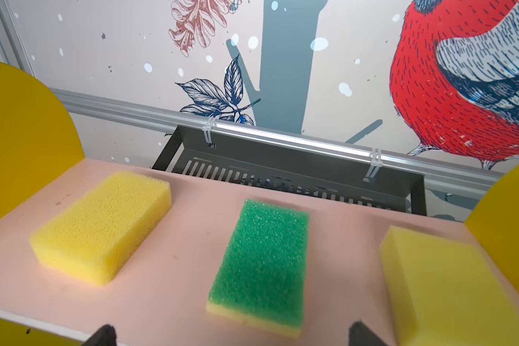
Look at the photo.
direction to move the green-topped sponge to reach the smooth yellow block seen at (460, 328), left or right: right
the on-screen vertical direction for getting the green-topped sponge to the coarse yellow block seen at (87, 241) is up
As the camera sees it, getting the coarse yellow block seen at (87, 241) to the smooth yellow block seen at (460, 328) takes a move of 10 in right, 2 in down and 2 in back.
